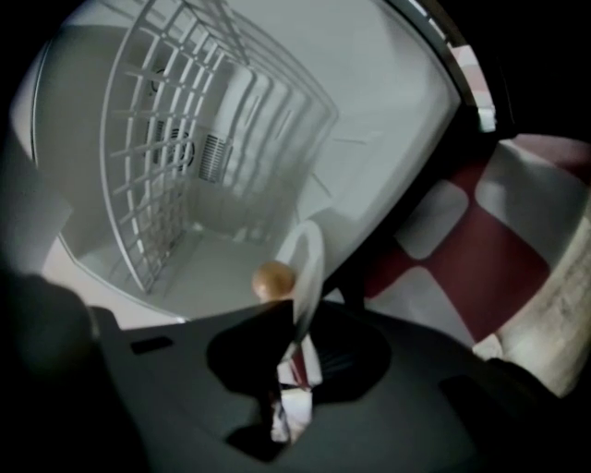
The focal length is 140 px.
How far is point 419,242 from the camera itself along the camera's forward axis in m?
0.09

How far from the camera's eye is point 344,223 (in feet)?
0.37

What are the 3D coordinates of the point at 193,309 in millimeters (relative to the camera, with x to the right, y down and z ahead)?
(-171, 124, 178)

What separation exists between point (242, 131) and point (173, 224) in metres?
0.21

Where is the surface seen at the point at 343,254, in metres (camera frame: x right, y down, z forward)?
(0.036, 0.017, 0.110)

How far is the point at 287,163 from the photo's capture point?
24.5 cm

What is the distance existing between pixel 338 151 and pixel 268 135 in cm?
13.5

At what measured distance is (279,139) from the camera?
0.22 m

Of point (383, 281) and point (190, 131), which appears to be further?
point (190, 131)

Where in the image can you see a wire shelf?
(166,149)

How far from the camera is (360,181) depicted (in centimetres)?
10.7

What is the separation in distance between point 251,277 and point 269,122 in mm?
300

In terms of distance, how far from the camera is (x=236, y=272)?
0.27 metres

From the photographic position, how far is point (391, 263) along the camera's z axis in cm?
11.3

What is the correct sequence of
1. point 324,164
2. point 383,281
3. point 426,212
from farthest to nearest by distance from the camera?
point 324,164, point 383,281, point 426,212

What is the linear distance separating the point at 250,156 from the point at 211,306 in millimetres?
274

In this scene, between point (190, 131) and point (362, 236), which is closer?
point (362, 236)

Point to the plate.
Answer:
(309,257)

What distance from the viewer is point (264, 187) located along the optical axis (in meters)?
0.27
